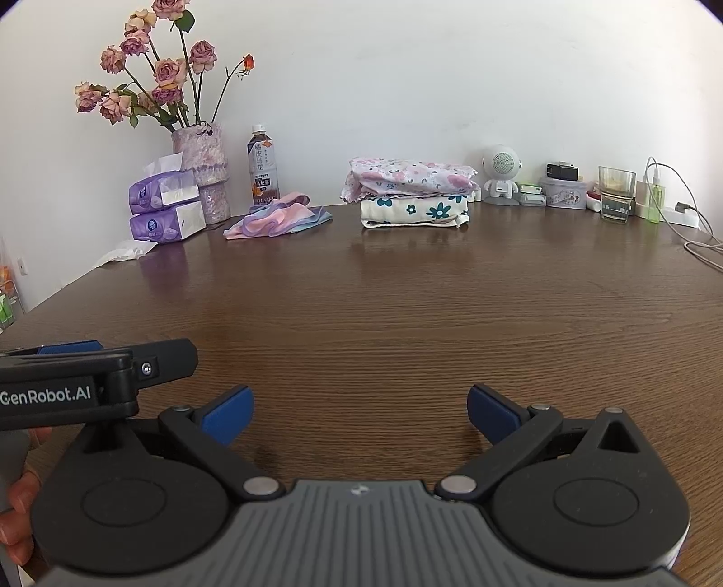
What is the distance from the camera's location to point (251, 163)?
26.91 inches

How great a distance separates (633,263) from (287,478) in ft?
1.437

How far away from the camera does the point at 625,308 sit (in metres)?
0.229

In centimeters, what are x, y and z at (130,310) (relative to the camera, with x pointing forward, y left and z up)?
(31.2, 25.6, -0.6)

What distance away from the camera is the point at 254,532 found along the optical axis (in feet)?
0.134

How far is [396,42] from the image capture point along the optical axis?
58.7 cm

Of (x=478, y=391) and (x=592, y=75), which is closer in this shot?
(x=478, y=391)

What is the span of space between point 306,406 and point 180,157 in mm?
622

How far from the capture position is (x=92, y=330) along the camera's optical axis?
27.4 cm

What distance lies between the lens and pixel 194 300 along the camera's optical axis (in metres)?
0.318

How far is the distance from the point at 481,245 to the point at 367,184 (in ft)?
0.637

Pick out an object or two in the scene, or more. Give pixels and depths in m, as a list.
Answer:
- pink cloth (276, 221): 0.535 m
- bottle (263, 165): 0.683 m

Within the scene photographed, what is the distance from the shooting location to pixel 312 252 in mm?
425

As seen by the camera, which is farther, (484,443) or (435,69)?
(435,69)

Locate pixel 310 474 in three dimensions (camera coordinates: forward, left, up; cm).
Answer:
(13.2, 2.2, -7.3)

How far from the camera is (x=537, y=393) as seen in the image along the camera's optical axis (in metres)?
0.161

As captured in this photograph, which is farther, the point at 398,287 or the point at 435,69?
the point at 435,69

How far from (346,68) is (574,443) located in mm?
803
